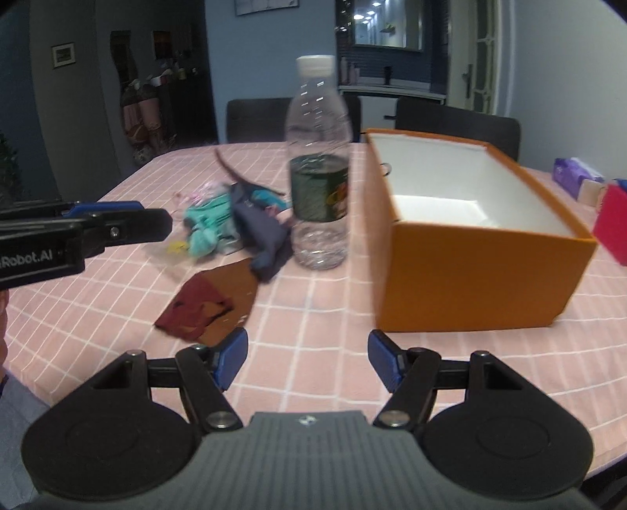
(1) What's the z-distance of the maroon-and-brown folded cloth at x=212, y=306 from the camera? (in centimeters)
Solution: 29.1 centimeters.
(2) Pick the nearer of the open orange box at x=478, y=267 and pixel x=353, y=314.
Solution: The open orange box at x=478, y=267.
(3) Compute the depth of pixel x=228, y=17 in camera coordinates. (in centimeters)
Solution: 147.2 centimeters.
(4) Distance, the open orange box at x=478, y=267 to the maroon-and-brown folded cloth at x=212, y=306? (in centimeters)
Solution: 25.3 centimeters.
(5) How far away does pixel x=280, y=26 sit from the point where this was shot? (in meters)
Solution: 1.509 meters.
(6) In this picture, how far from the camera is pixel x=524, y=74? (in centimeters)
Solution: 76.4 centimeters.
